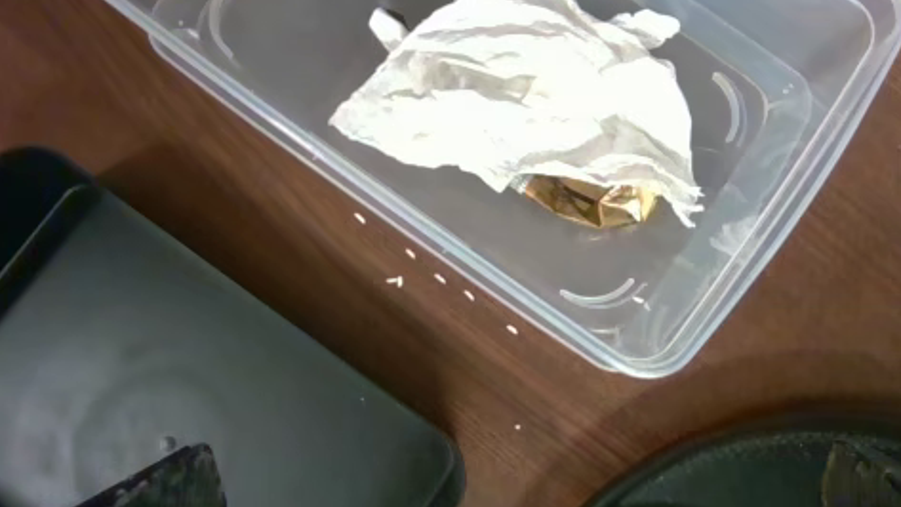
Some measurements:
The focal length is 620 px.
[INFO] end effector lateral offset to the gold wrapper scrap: 34 millimeters right
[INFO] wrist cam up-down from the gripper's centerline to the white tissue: 14 millimeters up
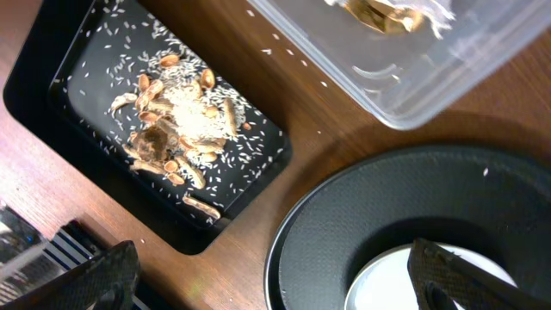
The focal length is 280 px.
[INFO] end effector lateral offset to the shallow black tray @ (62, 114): 257 millimeters left
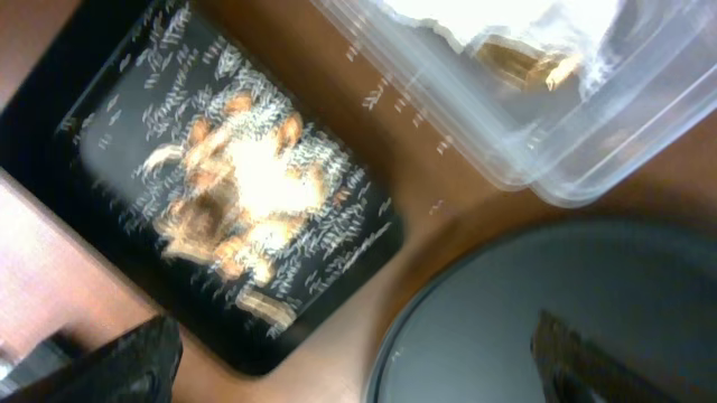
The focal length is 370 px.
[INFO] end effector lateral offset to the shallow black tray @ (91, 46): 203 millimeters left
